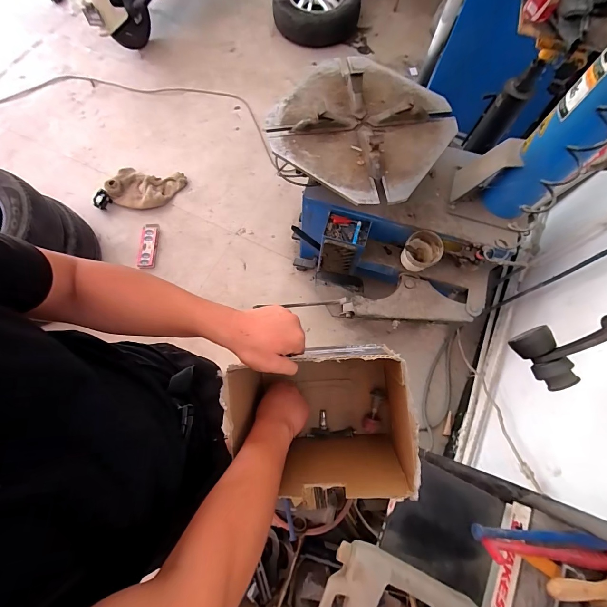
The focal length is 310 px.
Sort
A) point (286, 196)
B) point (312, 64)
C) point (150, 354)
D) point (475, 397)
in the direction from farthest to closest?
point (312, 64), point (286, 196), point (475, 397), point (150, 354)

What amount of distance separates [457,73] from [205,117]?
1.369m

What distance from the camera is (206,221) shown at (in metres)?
1.522

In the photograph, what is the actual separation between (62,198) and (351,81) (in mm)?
1399

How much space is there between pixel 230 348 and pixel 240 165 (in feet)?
4.866

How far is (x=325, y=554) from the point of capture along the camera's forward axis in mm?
1001

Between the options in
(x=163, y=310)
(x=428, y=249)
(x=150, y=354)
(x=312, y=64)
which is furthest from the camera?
(x=312, y=64)

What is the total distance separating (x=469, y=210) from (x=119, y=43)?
2000 mm

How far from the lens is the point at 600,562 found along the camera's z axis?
0.427m

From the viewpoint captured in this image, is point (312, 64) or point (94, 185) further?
point (312, 64)

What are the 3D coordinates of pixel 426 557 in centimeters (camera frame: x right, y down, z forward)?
(29.7, 61.4, 73.4)

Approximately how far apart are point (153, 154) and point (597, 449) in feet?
6.810

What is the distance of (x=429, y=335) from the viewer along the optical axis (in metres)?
1.398

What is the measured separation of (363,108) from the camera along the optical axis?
984 mm

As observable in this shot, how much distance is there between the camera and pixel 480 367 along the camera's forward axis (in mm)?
1268

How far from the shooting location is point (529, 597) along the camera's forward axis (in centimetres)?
42.3

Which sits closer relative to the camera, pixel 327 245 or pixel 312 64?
pixel 327 245

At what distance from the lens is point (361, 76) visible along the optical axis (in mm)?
953

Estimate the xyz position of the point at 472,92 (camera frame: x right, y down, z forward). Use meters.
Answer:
(0.906, -1.132, 1.674)

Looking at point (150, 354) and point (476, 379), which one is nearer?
point (150, 354)

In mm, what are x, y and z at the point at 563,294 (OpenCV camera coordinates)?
(899, -30, 1070)

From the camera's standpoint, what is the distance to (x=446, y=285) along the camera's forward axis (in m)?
1.139

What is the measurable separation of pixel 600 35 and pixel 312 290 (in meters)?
1.207
